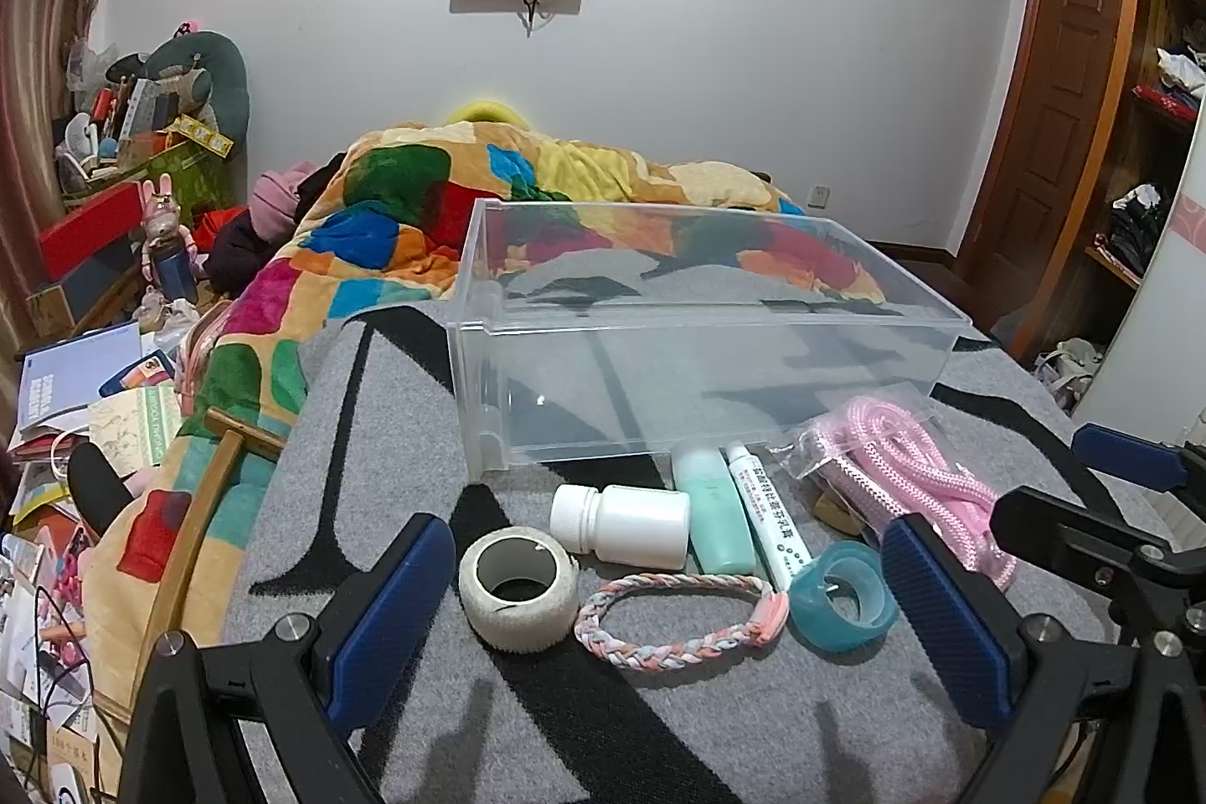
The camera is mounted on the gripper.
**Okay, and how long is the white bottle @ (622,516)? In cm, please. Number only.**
4.9

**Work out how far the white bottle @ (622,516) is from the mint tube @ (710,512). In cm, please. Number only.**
4.1

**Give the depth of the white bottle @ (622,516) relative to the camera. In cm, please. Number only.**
17.4

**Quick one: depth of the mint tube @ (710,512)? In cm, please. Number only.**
19.8

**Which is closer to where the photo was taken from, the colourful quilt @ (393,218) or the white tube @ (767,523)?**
white tube

